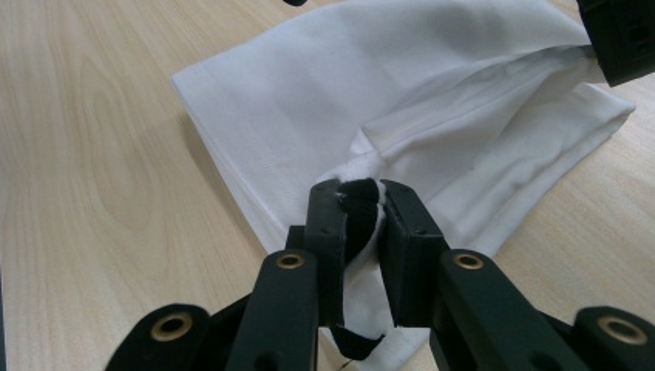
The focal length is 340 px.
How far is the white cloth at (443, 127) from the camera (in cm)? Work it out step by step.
True span ≈ 21.8 cm
Endpoints: (198, 127), (617, 127)
Span in pixels = 617 - 198 = 419 px
Distance = focal length · true span / span in pixels = 340 · 21.8 / 419 = 17.7 cm
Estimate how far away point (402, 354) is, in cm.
9.5
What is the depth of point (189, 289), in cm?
13.9
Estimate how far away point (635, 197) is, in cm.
14.4
